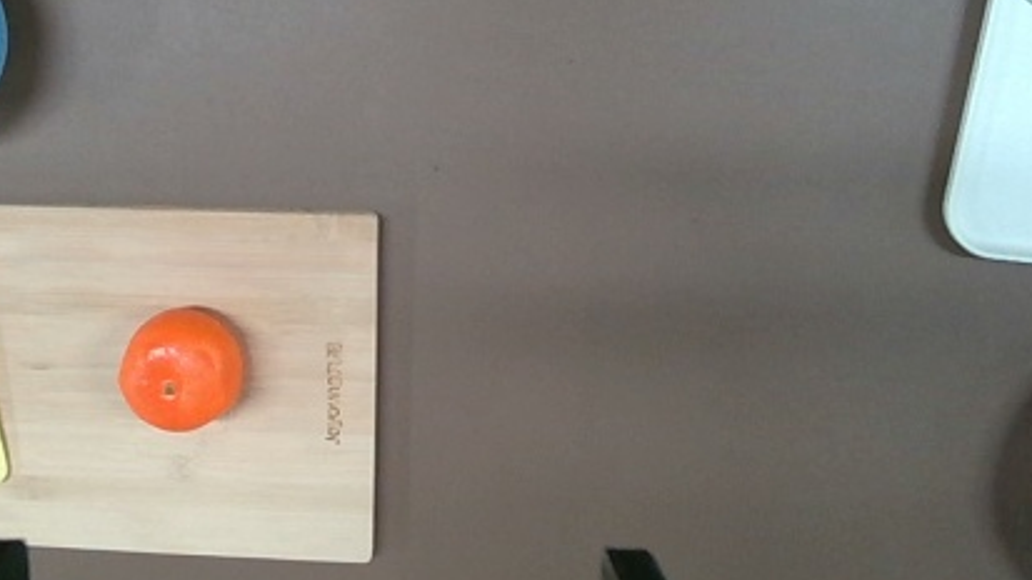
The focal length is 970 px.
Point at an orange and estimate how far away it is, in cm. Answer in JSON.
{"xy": [183, 363], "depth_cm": 57.8}
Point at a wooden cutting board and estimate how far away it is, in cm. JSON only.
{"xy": [273, 481], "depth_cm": 64.9}
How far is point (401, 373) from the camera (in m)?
0.64
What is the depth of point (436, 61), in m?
0.60
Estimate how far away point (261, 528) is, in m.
0.65
